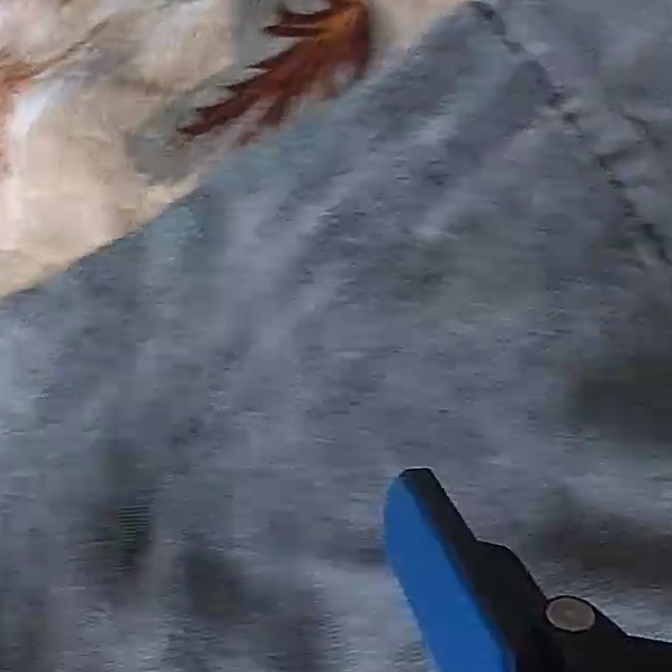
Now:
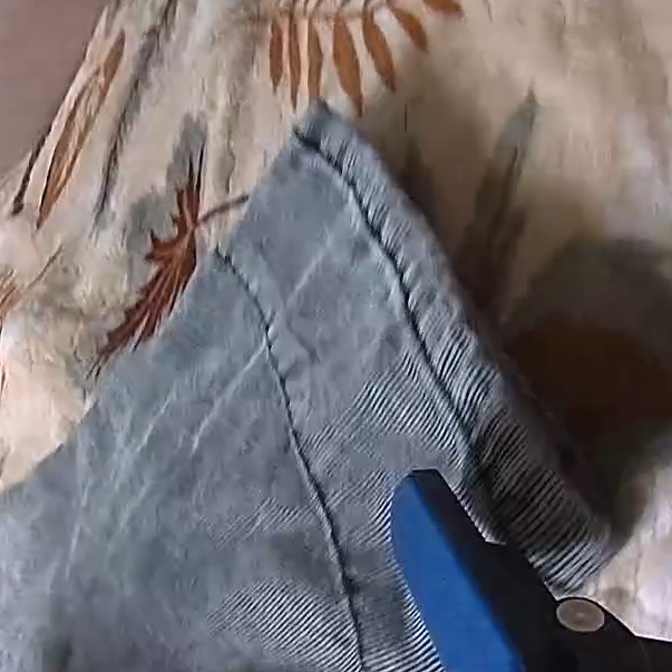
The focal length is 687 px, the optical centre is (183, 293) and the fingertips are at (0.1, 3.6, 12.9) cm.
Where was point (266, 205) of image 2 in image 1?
out of view
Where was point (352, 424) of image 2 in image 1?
out of view
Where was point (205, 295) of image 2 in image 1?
[446, 53]
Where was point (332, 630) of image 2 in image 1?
out of view
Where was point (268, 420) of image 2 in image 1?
[581, 209]
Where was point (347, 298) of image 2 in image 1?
out of view
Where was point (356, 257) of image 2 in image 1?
out of view
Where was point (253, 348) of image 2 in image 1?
[529, 123]
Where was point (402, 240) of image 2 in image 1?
out of view
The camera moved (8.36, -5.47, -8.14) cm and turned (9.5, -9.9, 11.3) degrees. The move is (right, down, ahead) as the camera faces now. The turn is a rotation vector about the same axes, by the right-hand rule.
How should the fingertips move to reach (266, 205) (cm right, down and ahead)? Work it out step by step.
In image 1: out of view, so can't triangulate
Depth: about 22.6 cm
Right of the camera = (x - centre x) * depth / focal length = (266 - 183) * 22.6 / 687 = 2.7 cm
Down from the camera = (y - centre y) * depth / focal length = (205 - 293) * 22.6 / 687 = -2.9 cm
From the fingertips = (right, down, depth) - fingertips = (2.7, -2.9, 22.6) - (0.1, 3.6, 12.9) = (2.6, -6.5, 9.7) cm
Would the fingertips close on that exact spot? no
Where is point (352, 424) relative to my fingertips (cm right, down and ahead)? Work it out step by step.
In image 1: out of view, so can't triangulate
Depth: about 16.8 cm
Right of the camera: about 4.3 cm
Down from the camera: about 3.3 cm
From the fingertips = (right, down, depth) - fingertips = (4.3, 3.3, 16.8) - (0.1, 3.6, 12.9) = (4.2, -0.3, 3.9) cm
Would the fingertips close on that exact spot? no
